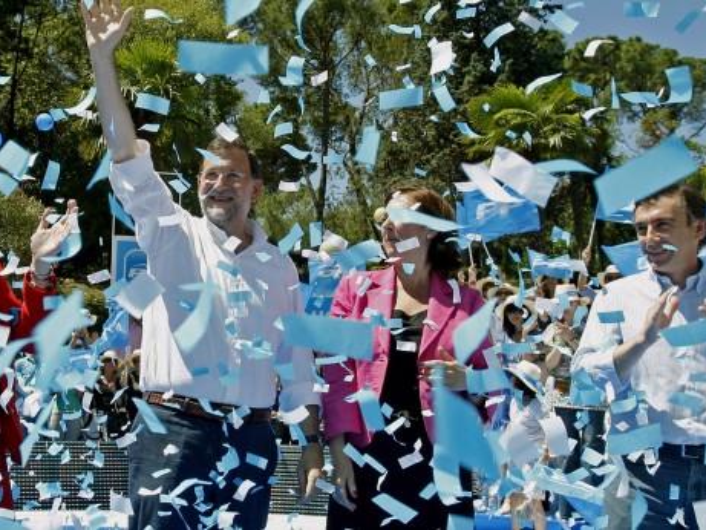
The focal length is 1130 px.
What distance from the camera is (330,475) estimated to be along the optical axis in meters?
4.05

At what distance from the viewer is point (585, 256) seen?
197 inches

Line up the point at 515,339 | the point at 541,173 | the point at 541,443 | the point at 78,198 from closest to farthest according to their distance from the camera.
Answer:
1. the point at 541,173
2. the point at 541,443
3. the point at 515,339
4. the point at 78,198

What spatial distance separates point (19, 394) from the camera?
404cm

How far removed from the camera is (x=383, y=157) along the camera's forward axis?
33.3 m

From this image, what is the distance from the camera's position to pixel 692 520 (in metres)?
3.46

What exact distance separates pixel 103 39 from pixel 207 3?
34949mm

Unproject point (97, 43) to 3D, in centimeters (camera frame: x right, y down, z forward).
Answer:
(-76, -65, 331)

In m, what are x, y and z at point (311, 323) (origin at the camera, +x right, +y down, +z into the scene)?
(-0.12, 0.17, 3.25)

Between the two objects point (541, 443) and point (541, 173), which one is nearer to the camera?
point (541, 173)

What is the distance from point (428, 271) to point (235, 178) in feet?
2.62

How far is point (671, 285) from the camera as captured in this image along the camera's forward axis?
11.9ft

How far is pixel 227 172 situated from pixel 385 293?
70 centimetres

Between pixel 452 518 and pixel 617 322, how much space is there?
0.82 metres

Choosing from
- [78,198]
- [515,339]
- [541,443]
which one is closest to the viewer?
[541,443]

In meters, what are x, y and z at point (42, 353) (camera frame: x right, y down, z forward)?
(-0.88, 0.25, 3.17)

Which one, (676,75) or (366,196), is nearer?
(676,75)

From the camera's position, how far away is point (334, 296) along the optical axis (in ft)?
13.0

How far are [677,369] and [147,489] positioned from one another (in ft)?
5.47

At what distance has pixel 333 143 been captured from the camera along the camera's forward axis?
3272 cm

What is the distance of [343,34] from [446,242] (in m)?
29.7

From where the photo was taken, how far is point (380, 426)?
11.7 ft

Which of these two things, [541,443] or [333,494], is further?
[541,443]
